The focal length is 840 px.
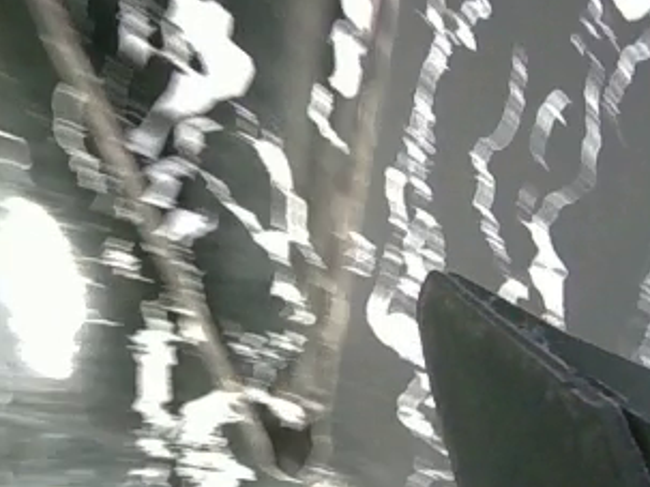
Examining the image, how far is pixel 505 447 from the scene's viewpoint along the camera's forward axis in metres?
0.12

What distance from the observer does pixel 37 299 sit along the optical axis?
0.29 metres

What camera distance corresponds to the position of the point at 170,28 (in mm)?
275

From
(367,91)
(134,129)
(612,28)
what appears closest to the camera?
(134,129)

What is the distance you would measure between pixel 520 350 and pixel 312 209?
0.21m

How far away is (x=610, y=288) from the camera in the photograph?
373mm

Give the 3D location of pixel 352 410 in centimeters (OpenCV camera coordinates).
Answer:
(1.0, 6.8, 35.5)

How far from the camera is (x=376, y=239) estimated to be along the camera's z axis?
0.33 metres

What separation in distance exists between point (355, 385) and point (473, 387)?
22.6 centimetres

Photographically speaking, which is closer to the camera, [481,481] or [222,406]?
[481,481]

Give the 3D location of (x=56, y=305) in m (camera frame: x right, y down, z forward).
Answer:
(-0.097, 0.023, 0.297)

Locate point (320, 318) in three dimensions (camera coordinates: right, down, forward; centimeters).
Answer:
(-0.3, 2.9, 33.4)

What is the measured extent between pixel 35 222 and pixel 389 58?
138 mm

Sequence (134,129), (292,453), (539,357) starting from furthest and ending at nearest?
(292,453)
(134,129)
(539,357)

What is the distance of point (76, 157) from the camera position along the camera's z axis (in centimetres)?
28.0

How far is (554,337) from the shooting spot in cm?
11.7

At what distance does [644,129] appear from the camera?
349mm

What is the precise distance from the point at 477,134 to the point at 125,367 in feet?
0.52

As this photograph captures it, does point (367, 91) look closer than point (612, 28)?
Yes

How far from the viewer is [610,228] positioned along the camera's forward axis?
0.36m

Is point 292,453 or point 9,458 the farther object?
point 292,453

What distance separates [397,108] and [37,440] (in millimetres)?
185

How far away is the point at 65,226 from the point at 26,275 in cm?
2.3
